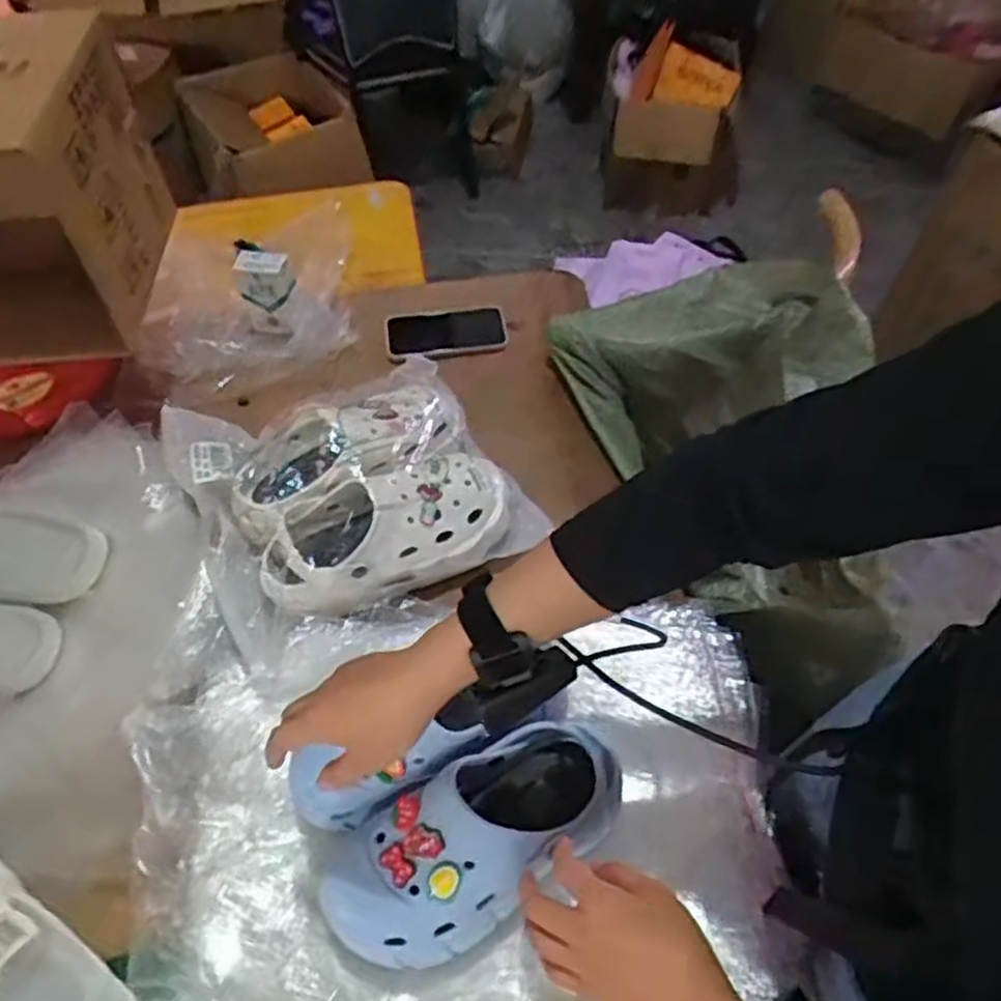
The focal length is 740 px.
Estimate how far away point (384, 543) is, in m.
0.704
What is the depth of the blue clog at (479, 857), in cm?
56.2
